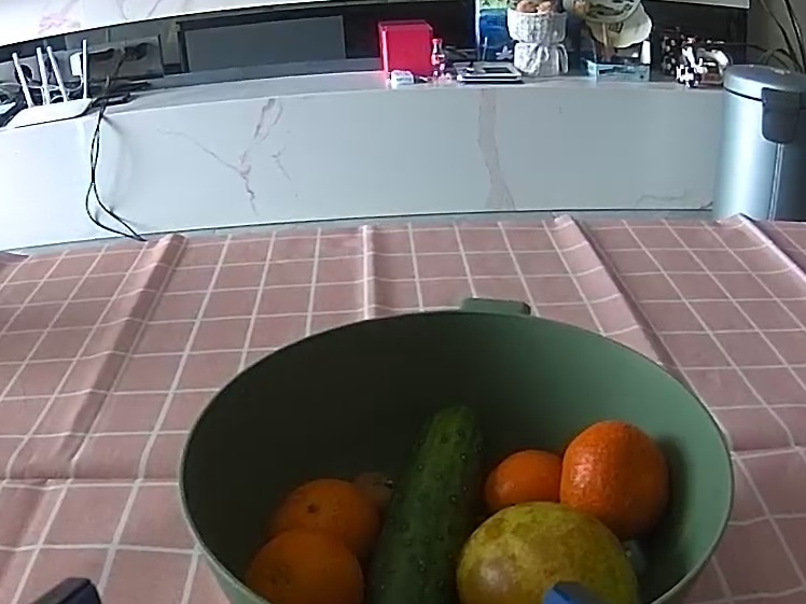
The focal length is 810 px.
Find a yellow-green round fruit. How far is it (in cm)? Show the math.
Position in the image: (525, 550)
Edges: (459, 597), (620, 543)
Apparent size = √((620 - 459)² + (597 - 543)²) = 170 px
True size ≈ 5.7 cm
Distance = focal length × true size / apparent size = 810 × 5.7 / 170 = 27.2 cm
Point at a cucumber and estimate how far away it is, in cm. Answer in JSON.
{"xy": [434, 507], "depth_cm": 30.5}
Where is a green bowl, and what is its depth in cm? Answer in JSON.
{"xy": [345, 399], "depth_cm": 35.4}
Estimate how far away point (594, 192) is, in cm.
175.6
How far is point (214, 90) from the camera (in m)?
1.765
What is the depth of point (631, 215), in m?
1.748
